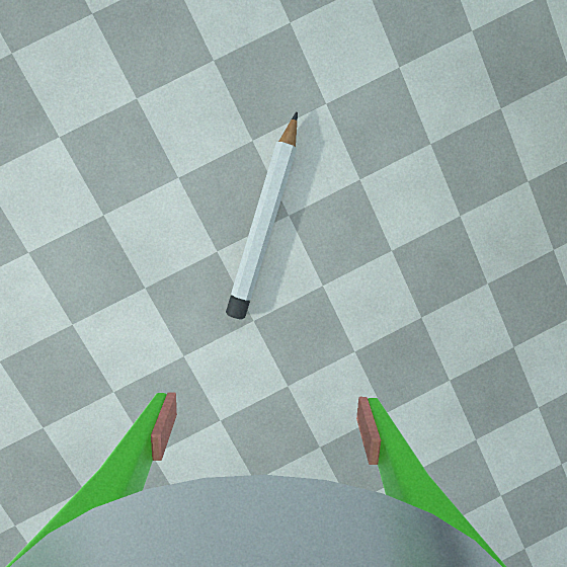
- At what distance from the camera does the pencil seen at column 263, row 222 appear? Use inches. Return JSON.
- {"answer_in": 8.8}
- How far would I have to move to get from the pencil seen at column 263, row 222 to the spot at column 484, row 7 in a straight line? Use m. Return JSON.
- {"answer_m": 0.150}
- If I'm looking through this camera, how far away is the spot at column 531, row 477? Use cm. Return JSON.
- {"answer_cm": 27.2}
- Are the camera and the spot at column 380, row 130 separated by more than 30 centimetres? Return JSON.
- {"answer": false}
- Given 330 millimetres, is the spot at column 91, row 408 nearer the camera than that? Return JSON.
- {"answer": true}
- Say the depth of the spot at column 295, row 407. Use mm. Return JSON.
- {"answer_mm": 250}
